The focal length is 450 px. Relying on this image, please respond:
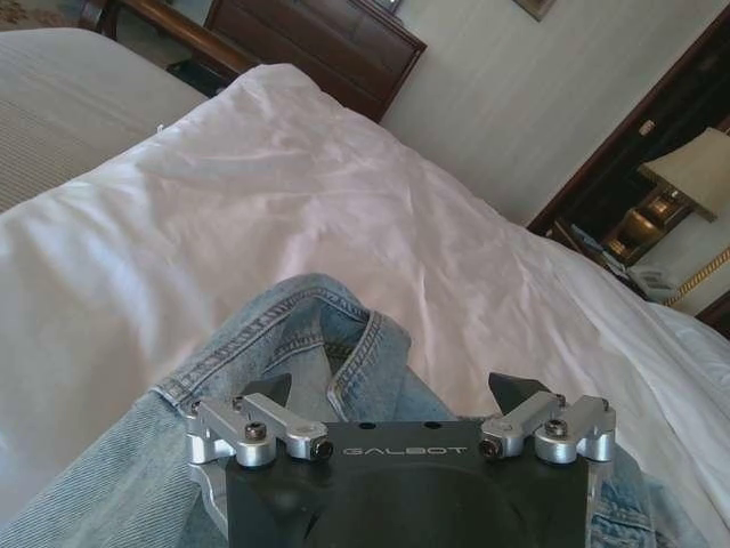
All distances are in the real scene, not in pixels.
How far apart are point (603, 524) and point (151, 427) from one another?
12.90 inches

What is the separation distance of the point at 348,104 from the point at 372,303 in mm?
2527

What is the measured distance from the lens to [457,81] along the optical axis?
3.260 m

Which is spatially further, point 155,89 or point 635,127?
point 635,127

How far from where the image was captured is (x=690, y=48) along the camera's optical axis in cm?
307.4

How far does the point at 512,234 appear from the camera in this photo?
143.6 cm

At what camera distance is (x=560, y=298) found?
1.175 metres

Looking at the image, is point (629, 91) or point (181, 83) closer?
point (181, 83)

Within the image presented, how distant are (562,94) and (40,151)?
3.456 metres

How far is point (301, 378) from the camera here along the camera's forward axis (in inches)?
10.89

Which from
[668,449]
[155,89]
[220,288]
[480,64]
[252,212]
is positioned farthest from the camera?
[480,64]

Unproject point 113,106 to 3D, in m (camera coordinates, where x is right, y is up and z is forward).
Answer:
(-0.537, 0.365, 0.943)

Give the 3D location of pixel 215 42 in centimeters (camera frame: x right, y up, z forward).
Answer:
(-45.0, 69.9, 131.9)

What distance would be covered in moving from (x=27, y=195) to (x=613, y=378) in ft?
3.422

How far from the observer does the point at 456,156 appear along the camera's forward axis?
3.560 metres

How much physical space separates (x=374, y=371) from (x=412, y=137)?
3373 mm

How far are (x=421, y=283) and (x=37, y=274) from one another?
0.494 meters

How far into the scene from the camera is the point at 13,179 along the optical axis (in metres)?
0.642

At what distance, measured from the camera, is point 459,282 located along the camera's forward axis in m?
0.809

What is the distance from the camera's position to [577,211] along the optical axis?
3664 millimetres

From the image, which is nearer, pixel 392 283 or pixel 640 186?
pixel 392 283

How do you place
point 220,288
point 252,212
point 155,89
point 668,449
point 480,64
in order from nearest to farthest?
point 220,288 → point 252,212 → point 668,449 → point 155,89 → point 480,64

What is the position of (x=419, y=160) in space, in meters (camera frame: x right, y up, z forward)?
(0.163, 0.375, 1.419)
